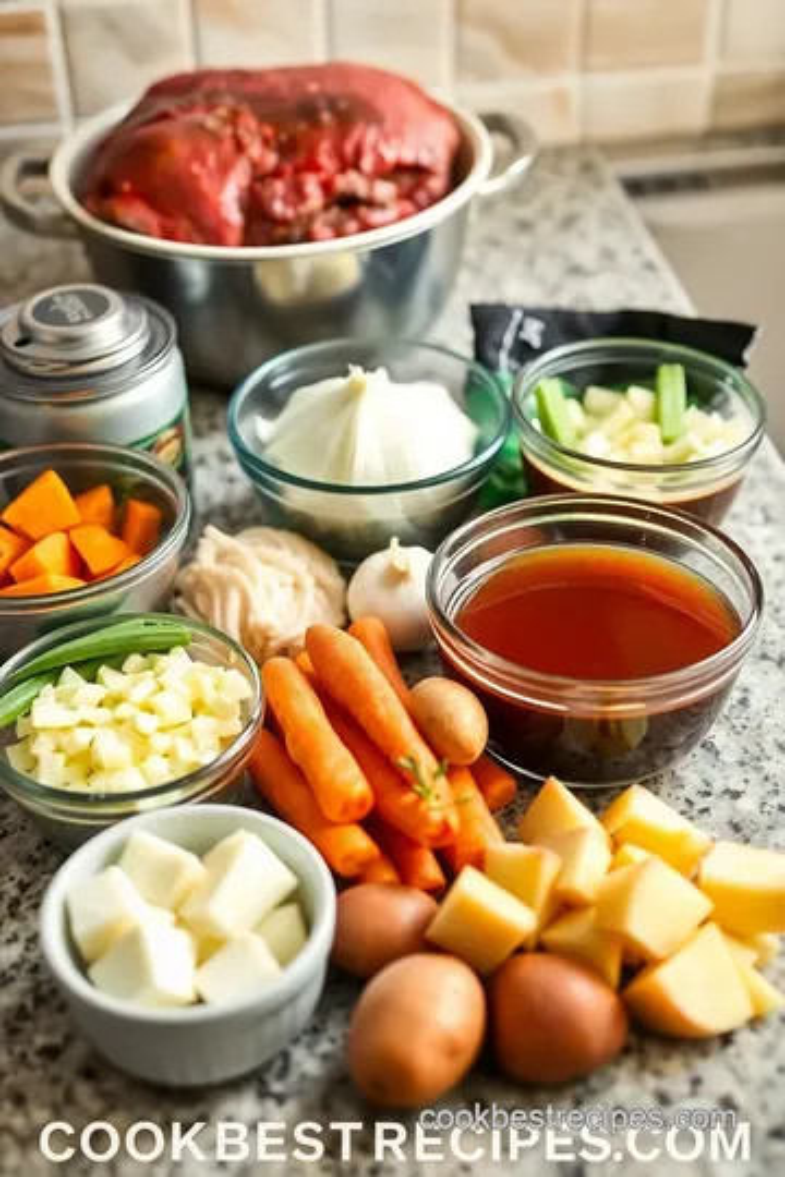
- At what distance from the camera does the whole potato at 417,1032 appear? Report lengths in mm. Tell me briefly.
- Depth: 801 millimetres.
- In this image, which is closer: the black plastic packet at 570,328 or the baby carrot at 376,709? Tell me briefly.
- The baby carrot, it seems.
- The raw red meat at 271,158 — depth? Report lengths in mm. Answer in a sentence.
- I'd say 1118 millimetres.
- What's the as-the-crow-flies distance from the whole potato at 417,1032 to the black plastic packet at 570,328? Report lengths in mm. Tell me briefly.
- Close to 473 millimetres.
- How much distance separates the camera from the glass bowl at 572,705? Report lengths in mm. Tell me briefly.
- 906 millimetres, roughly.
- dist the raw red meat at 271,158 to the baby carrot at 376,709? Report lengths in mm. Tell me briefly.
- Around 339 millimetres, point to point.
